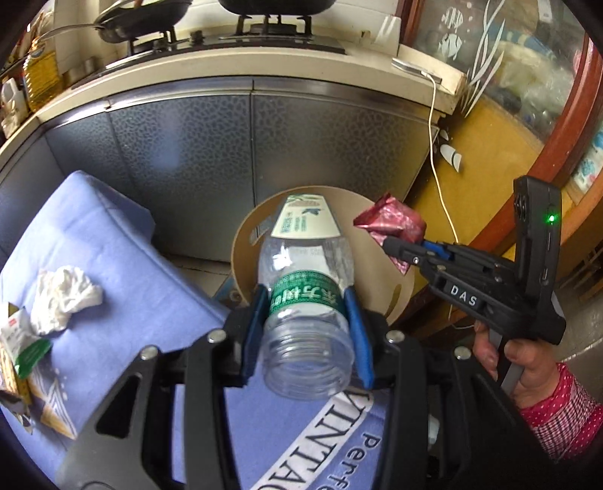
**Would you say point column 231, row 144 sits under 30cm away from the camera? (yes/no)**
no

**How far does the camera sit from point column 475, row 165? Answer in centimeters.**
31.3

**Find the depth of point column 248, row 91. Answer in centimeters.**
34.8

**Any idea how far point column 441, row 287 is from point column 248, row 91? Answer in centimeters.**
41.3

